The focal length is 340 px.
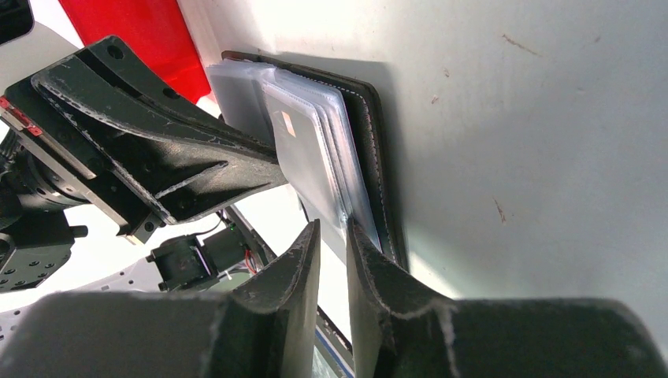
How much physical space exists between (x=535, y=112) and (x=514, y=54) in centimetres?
1.2

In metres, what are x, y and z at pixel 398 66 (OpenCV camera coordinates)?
(0.017, -0.035, 0.095)

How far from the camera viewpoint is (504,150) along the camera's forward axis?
7.8cm

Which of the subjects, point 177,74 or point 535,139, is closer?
point 535,139

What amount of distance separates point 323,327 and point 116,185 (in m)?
0.259

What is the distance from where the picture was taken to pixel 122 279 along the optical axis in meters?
0.460

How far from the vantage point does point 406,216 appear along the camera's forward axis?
12.7cm

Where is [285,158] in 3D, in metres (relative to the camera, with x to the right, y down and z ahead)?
(-0.025, -0.015, 0.169)

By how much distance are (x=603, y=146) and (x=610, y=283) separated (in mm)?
31

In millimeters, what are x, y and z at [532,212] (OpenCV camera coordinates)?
(46, 5, 79)

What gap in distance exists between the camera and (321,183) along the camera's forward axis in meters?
0.142

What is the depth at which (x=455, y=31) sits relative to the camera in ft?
0.246

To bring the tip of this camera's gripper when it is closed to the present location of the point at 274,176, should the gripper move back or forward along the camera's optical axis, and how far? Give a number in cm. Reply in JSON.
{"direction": "forward", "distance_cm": 3.5}

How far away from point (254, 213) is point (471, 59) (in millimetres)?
382

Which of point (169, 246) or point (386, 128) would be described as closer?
point (386, 128)

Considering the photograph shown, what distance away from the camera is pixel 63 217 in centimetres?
25.5

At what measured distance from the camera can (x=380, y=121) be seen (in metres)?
0.111

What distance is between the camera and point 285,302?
6.5cm

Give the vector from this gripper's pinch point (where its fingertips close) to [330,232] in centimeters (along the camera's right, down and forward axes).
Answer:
(-0.2, 0.5, 2.1)

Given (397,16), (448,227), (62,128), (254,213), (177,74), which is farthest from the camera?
(254,213)

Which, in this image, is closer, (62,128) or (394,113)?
(394,113)

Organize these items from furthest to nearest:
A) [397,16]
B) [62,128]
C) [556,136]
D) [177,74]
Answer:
[177,74]
[62,128]
[397,16]
[556,136]

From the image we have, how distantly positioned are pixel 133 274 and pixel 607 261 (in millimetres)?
535

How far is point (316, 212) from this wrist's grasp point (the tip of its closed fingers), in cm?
2.8

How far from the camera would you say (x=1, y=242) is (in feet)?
0.736

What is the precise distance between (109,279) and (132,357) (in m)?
0.522

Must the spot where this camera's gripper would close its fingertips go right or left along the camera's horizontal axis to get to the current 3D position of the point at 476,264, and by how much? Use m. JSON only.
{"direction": "right", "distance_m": 0.045}
